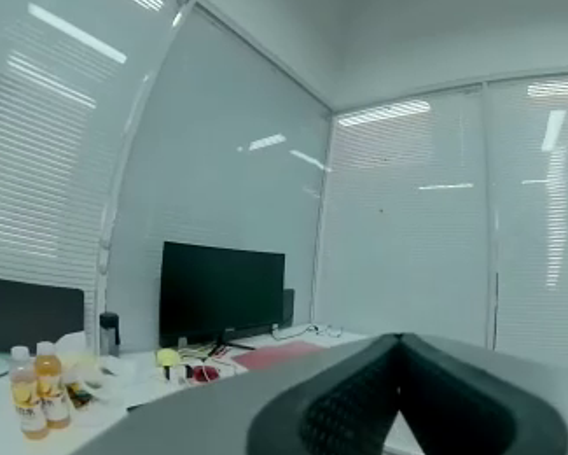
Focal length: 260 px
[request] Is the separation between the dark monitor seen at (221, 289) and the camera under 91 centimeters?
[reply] no
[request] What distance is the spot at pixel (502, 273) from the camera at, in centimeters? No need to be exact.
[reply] I'd say 103 centimeters.
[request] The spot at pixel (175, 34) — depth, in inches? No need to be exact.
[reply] Roughly 46 inches from the viewpoint.
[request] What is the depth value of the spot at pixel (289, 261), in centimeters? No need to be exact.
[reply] The spot at pixel (289, 261) sits about 174 centimeters away.
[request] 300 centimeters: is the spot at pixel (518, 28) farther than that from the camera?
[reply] no
